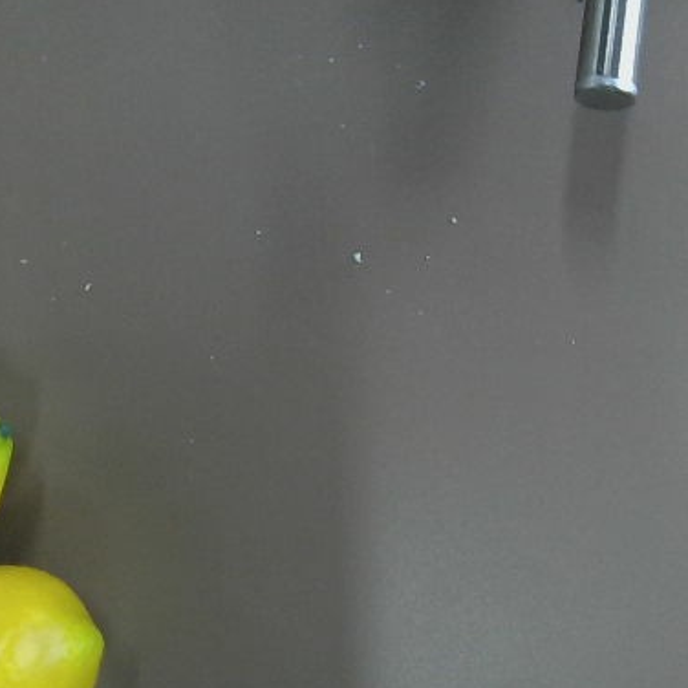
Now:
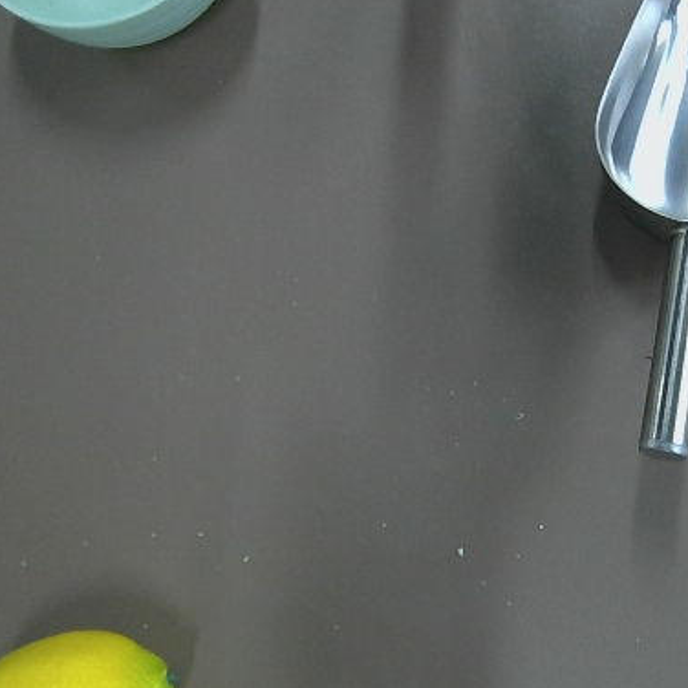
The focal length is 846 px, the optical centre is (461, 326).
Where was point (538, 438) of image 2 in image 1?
[445, 110]
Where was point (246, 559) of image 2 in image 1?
[87, 286]
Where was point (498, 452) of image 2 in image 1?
[395, 132]
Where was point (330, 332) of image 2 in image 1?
out of view
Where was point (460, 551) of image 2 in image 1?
[356, 256]
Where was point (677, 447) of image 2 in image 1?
[623, 83]
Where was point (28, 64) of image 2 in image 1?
out of view
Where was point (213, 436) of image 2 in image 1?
[20, 135]
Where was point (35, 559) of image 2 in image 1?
out of view
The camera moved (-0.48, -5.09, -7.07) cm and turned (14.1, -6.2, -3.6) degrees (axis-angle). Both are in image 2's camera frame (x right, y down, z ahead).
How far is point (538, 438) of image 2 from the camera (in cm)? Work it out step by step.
Same point in image 1: (445, 110)
Lens distortion: small
Corrected for the turn = (445, 110) rotated by (-14.1, 6.2, 3.6) degrees = (543, 325)
Disparity in y = 325 − 438 = -113 px
Pixels from centre = 325 − 326 = -1 px
Depth = (focal length × move down − pixels from centre × move ahead) / disparity = (846 × (-5.09) − (-1) × (-7.07)) / (-113) = (-4306.14 − 7.07) / (-113) = -4313.21 / (-113) = 38.2 cm
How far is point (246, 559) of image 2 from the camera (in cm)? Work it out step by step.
Same point in image 1: (87, 286)
Lens distortion: small
Corrected for the turn = (87, 286) rotated by (-14.1, 6.2, 3.6) degrees = (184, 474)
Disparity in y = 474 − 559 = -85 px
Pixels from centre = 474 − 326 = 148 px
Depth = (focal length × move down − pixels from centre × move ahead) / disparity = (846 × (-5.09) − 148 × (-7.07)) / (-85) = (-4306.14 − (-1046.36)) / (-85) = -3259.78 / (-85) = 38.4 cm
